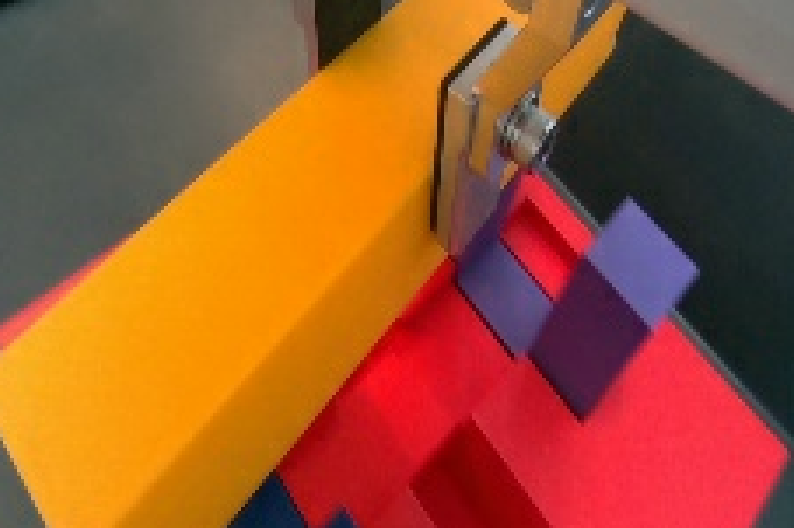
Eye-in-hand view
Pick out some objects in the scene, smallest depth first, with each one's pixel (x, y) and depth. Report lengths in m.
- purple block: [613, 298]; 0.184 m
- dark blue block: [498, 288]; 0.254 m

